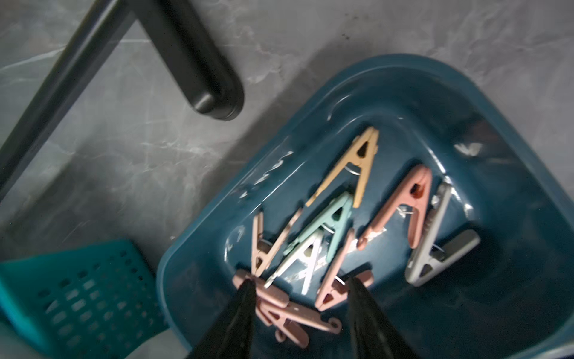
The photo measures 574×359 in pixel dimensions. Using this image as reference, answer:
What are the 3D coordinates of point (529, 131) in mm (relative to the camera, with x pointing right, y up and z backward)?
(153, 26, -132)

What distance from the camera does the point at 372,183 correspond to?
0.16 metres

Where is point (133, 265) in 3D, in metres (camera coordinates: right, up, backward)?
(-0.183, -0.095, -0.225)

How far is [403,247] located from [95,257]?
28.7 centimetres

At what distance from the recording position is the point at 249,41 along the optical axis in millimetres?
166

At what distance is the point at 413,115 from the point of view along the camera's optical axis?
14.2 centimetres

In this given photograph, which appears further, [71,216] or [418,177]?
[71,216]

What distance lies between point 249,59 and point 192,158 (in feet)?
0.34

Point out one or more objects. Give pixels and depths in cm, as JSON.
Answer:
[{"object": "clothespins", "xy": [336, 214], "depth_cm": 17.0}]

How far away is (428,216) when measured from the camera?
15.4 centimetres

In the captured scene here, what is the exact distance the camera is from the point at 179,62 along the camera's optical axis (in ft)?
0.48

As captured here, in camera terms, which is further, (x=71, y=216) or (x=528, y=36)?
(x=71, y=216)

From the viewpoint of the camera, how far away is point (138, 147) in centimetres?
21.6

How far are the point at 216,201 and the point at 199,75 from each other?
3.39 inches

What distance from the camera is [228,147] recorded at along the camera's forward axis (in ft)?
0.62

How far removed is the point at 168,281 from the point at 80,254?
0.346ft

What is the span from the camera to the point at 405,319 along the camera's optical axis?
15.8cm

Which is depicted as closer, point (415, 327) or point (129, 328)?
point (415, 327)
